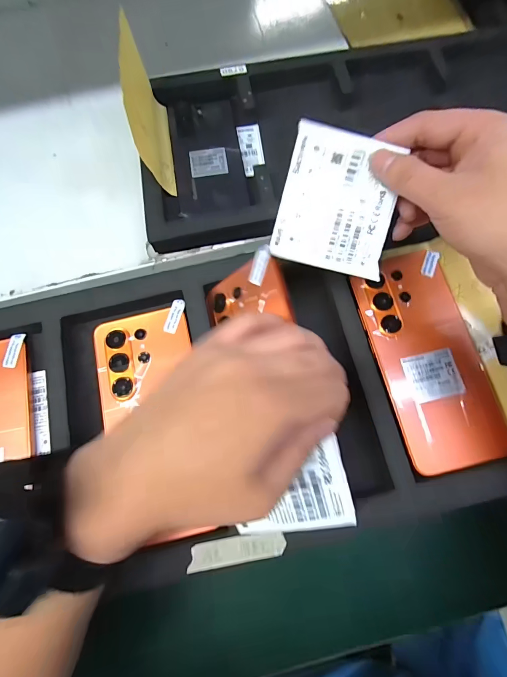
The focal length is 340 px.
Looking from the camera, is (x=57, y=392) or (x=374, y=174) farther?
(x=57, y=392)

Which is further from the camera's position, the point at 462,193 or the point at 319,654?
the point at 319,654

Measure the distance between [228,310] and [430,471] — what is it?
0.190m

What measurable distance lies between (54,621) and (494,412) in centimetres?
30.9

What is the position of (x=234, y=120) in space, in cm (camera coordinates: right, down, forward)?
(-2.3, -26.2, 40.0)

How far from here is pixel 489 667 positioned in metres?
0.385

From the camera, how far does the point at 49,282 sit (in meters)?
0.362

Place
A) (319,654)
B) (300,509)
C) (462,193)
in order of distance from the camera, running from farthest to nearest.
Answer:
(319,654)
(300,509)
(462,193)

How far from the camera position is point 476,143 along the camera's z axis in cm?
18.5

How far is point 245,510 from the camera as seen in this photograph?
144 millimetres

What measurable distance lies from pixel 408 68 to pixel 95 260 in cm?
44.3

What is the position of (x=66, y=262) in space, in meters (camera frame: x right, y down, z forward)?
(-0.207, -0.084, 0.368)

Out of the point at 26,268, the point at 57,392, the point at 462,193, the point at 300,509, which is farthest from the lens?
the point at 26,268

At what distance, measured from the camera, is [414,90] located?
421 millimetres

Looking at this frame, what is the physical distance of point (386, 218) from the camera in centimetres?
22.1

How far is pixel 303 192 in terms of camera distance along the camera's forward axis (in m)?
0.223

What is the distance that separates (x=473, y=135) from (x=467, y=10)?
515 millimetres

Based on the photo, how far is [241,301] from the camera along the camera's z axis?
0.258 meters

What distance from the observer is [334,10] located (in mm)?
498

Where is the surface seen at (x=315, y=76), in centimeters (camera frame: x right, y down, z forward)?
(7.4, -31.6, 40.2)

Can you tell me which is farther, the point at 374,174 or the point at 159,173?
the point at 159,173

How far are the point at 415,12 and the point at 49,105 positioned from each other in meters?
0.540

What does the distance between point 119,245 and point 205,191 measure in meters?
0.112
